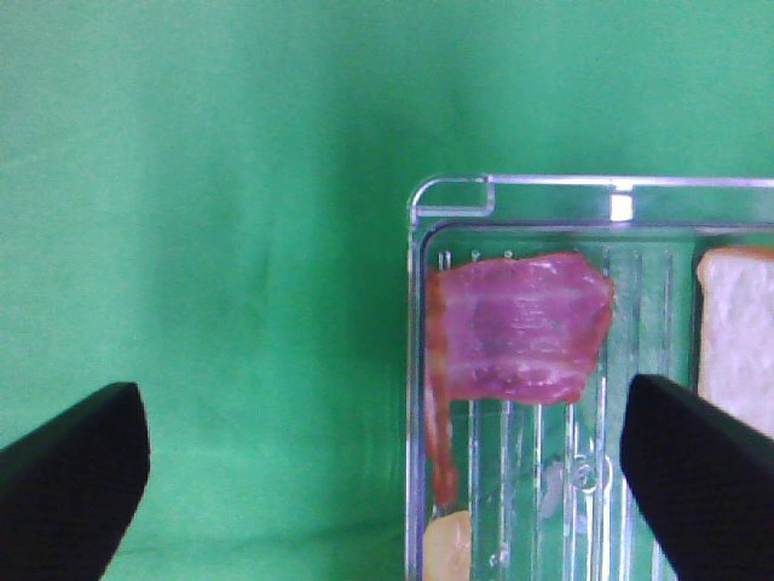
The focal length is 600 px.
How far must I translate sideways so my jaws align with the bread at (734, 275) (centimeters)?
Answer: Close to 11.0 centimeters to the right.
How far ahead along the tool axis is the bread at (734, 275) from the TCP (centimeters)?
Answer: Approx. 7.0 centimeters.
